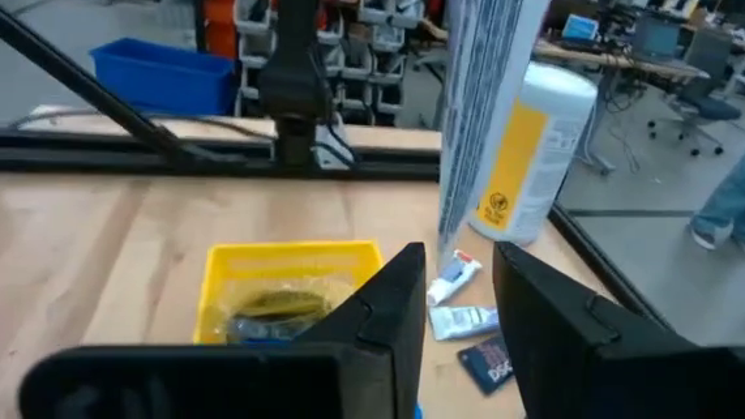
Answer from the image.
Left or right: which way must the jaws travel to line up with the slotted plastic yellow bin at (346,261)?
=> Left
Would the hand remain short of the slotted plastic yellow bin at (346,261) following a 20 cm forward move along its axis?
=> Yes
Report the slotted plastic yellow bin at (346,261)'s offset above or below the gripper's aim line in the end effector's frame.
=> 16 cm down
